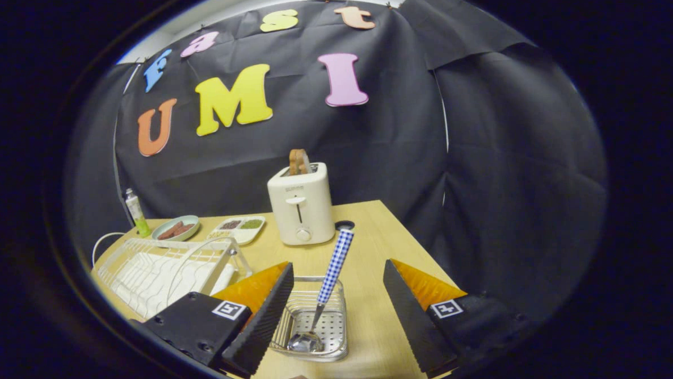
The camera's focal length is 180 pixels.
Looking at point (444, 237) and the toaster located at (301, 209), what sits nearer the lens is the toaster located at (301, 209).
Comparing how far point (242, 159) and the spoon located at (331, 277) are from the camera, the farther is point (242, 159).
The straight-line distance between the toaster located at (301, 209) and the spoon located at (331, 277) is 227 millimeters.
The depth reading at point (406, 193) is 762 millimeters.
